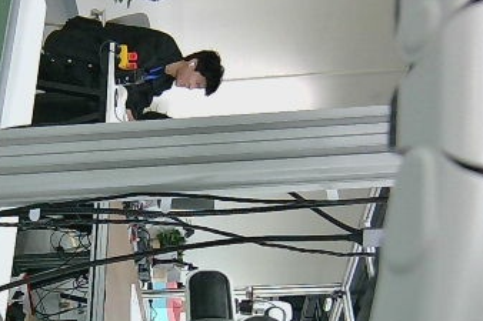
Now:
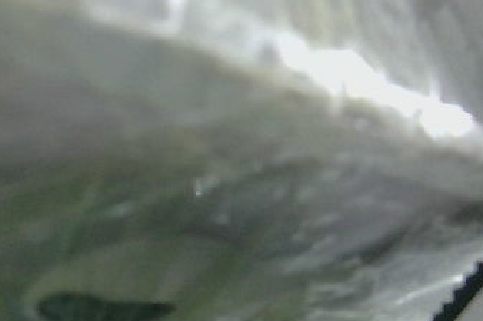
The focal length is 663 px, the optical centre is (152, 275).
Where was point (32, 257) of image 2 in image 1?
out of view
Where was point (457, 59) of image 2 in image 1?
out of view
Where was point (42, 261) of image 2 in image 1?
out of view
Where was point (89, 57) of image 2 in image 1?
out of view
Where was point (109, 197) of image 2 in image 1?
out of view
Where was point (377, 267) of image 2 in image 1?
out of view
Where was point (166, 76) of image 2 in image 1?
out of view
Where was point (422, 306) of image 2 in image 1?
out of view
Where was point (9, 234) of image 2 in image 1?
out of view
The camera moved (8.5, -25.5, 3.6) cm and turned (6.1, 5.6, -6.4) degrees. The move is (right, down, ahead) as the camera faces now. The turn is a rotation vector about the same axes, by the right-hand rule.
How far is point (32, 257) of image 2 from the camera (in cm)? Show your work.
Same point in image 1: out of view, so can't triangulate
Depth by eye ≈ 8.3 cm
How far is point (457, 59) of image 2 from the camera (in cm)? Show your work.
Same point in image 1: out of view, so can't triangulate
Depth by eye ≈ 7.5 cm
